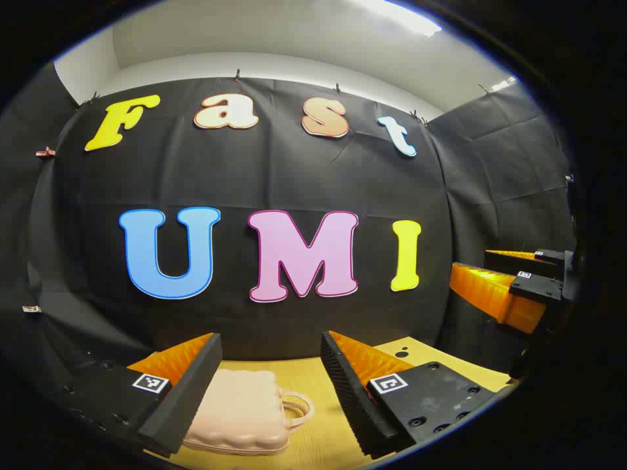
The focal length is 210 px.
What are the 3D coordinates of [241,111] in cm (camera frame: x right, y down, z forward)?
(-23.7, -52.1, 62.1)

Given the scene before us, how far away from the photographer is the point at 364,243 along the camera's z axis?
0.718 meters

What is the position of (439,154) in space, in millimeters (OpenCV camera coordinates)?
(762, -524, 985)

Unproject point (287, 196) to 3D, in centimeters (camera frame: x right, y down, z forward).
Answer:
(-8.0, -13.5, 64.7)

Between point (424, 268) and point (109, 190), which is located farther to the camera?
point (424, 268)

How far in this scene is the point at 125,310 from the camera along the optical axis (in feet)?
1.544

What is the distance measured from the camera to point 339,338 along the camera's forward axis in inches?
5.10

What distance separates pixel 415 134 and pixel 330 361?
123.2cm

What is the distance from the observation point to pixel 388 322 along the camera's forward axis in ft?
2.462

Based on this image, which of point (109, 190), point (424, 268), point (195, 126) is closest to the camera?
point (109, 190)

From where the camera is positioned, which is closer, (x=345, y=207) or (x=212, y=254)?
(x=212, y=254)

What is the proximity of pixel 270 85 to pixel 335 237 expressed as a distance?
79.0 centimetres

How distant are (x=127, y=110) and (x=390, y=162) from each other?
1160 millimetres

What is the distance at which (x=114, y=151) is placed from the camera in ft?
1.469

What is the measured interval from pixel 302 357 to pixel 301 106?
3.681ft

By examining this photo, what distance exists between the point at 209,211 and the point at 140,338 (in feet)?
2.033

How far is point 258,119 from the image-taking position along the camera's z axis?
2.101 feet

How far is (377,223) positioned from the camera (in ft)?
2.427

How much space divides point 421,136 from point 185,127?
3.805ft

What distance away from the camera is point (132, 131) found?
476mm

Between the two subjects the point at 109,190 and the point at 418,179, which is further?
the point at 418,179

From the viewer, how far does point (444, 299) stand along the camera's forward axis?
0.849 metres

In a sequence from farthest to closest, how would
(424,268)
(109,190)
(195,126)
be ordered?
1. (424,268)
2. (195,126)
3. (109,190)
